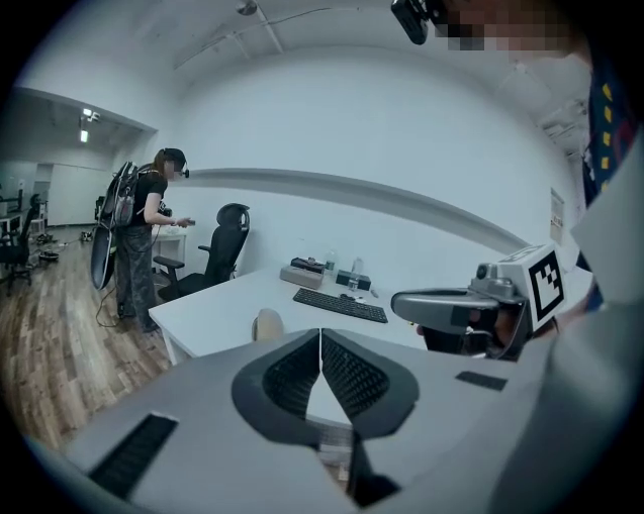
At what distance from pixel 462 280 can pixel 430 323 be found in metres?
1.379

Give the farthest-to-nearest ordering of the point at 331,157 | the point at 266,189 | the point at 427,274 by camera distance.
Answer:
1. the point at 266,189
2. the point at 427,274
3. the point at 331,157

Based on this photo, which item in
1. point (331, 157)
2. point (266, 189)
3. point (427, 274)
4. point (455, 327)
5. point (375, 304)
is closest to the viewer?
point (455, 327)

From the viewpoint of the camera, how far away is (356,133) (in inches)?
35.16

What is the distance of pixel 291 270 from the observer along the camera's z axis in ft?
2.917

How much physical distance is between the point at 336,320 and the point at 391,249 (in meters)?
0.755

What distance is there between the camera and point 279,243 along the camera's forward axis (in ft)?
4.134

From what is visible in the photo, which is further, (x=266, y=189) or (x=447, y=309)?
(x=266, y=189)

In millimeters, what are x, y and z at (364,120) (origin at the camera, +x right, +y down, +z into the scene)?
(312, -1000, 865)

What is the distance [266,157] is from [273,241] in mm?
709

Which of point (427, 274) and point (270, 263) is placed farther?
point (270, 263)

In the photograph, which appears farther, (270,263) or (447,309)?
(270,263)

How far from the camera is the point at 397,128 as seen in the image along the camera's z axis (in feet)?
2.713

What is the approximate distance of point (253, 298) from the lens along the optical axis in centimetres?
59.8

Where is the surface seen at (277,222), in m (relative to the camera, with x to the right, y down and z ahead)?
(-0.378, -0.292, 1.242)

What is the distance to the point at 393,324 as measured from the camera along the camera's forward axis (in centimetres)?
61.1

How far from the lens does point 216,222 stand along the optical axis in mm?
1374

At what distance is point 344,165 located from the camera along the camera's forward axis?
3.091 ft

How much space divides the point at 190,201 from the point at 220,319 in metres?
1.846

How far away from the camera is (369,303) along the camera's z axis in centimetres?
81.1

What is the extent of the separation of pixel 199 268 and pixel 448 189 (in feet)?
8.069

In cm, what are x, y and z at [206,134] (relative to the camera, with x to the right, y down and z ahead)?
(-126.3, -134.1, 114.3)

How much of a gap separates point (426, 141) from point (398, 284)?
1091 mm
